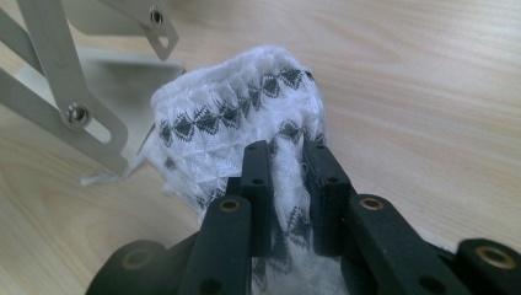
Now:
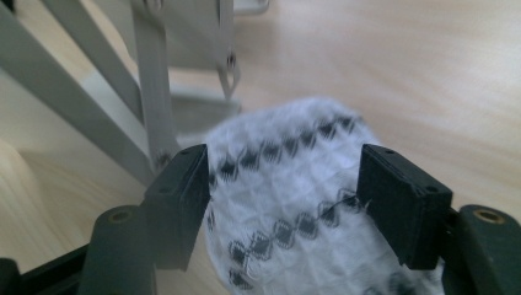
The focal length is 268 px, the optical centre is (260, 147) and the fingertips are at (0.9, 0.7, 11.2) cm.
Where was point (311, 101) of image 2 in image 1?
[259, 53]
